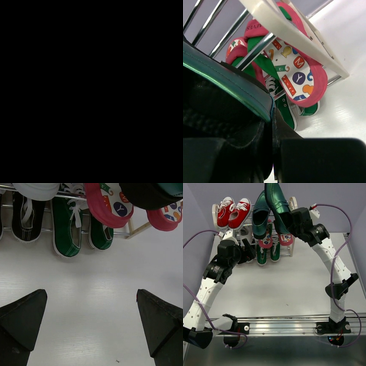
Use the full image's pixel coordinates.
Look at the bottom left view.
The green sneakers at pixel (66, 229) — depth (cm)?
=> About 39.1cm.
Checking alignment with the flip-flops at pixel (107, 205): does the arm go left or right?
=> Right, I think.
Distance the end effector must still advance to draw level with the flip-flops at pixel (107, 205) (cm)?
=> 17.4cm more.
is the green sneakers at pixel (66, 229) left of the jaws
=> yep
